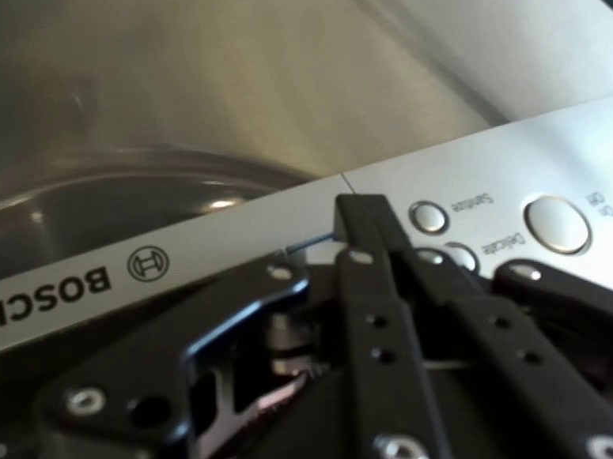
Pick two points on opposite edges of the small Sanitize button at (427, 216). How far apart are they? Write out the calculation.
Actual size ≈ 1.3 cm
Endpoints: (409, 212), (449, 222)
Apparent size = √((449 - 409)² + (222 - 212)²) = 41 px
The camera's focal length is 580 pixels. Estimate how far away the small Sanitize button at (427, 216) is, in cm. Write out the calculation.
Distance from the camera = focal length × actual size / apparent size = 580 × 1.3 / 41 = 18.4 cm
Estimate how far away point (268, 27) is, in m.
0.271
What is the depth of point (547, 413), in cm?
7.5
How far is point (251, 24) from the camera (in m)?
0.271
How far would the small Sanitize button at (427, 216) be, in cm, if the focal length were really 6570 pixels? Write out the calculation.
Distance from the camera = focal length × actual size / apparent size = 6570 × 1.3 / 41 = 208.3 cm
